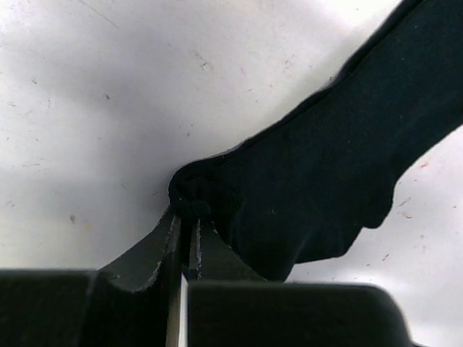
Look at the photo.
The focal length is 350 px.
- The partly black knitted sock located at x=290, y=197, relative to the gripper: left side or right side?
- Right
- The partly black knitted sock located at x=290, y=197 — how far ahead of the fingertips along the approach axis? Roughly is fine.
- 2 centimeters
